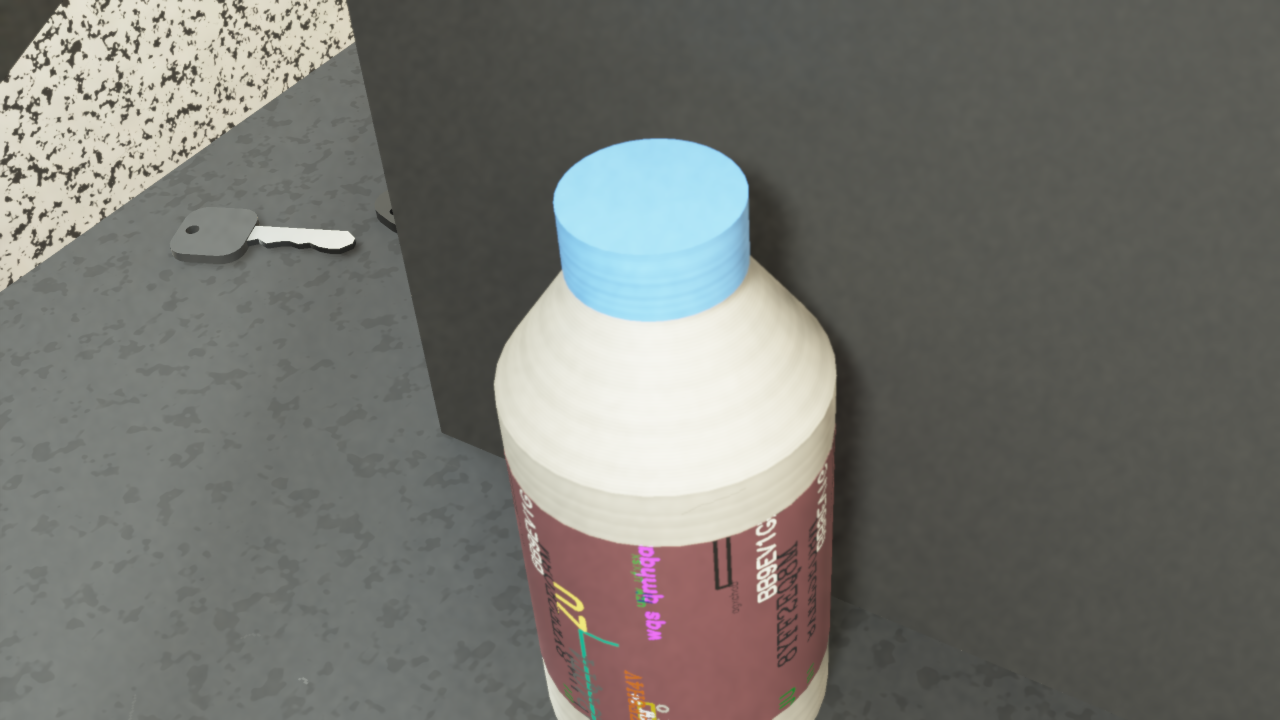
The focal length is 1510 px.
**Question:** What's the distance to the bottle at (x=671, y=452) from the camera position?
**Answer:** approx. 23.4cm

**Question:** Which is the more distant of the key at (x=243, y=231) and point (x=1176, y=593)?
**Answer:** the key at (x=243, y=231)

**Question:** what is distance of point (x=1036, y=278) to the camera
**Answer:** approx. 24.1cm

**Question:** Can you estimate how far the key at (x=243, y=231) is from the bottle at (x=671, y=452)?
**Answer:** approx. 23.5cm

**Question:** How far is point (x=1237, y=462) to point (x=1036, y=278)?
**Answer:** approx. 4.4cm

